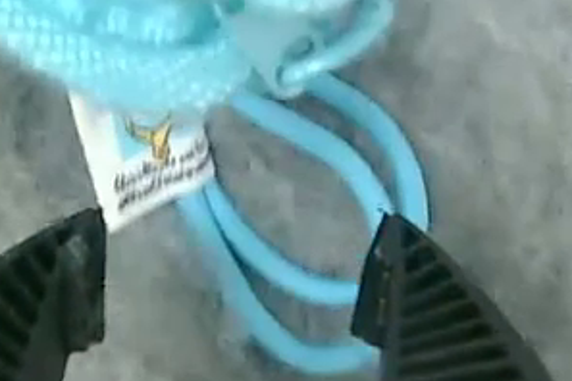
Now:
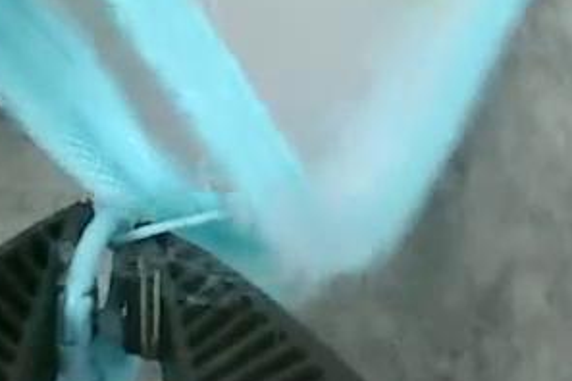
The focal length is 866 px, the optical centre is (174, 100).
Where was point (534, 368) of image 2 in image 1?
out of view
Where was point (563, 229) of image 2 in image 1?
out of view
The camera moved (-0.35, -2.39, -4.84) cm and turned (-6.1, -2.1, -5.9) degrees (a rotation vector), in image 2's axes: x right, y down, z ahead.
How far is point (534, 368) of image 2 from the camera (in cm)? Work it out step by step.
Match in image 1: out of view, so can't triangulate
Depth by eye ≈ 23.7 cm
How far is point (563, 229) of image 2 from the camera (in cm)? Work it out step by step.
Match in image 1: out of view, so can't triangulate
Depth by eye ≈ 24.3 cm
